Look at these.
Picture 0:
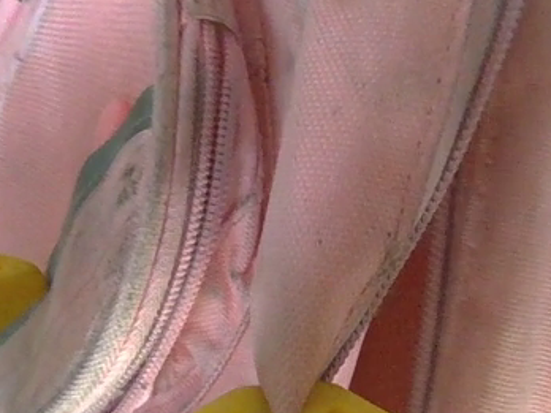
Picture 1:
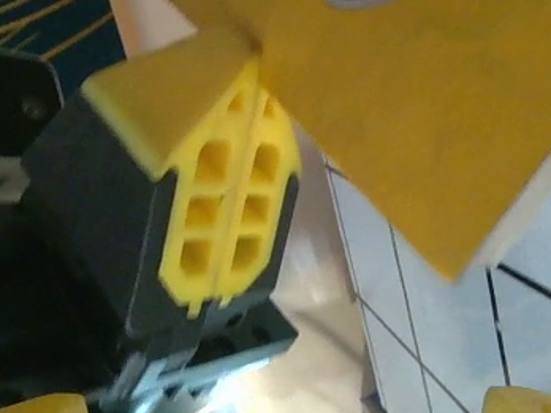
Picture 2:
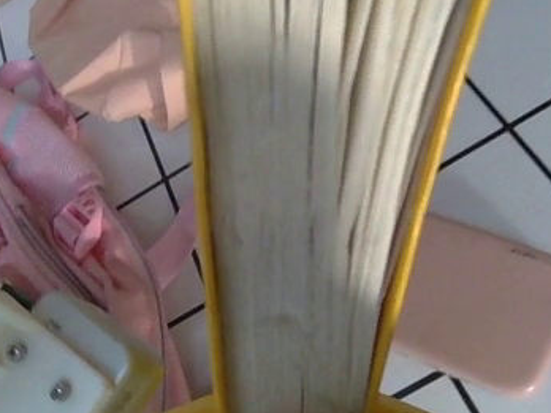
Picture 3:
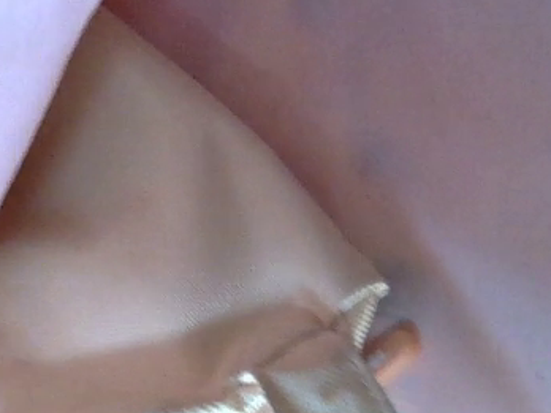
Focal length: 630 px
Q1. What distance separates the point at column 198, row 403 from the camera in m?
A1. 0.136 metres

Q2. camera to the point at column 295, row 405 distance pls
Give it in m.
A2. 0.129 metres

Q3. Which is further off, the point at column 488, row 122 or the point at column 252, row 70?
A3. The point at column 252, row 70

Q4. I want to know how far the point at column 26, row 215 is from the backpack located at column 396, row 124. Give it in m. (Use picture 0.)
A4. 0.179 metres

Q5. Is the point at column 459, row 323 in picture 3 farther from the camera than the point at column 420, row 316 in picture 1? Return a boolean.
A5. False

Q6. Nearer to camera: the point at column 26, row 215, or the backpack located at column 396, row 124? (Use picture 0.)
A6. The backpack located at column 396, row 124

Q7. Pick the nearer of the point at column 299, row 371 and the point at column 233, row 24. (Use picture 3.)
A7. The point at column 299, row 371

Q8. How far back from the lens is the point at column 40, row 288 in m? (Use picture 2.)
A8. 0.359 metres

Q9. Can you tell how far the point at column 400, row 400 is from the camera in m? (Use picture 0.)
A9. 0.129 metres

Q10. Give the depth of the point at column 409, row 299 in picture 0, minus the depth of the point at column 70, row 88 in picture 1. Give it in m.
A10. -0.328 metres

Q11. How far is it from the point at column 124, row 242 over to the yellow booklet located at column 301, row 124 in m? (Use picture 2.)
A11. 0.324 metres

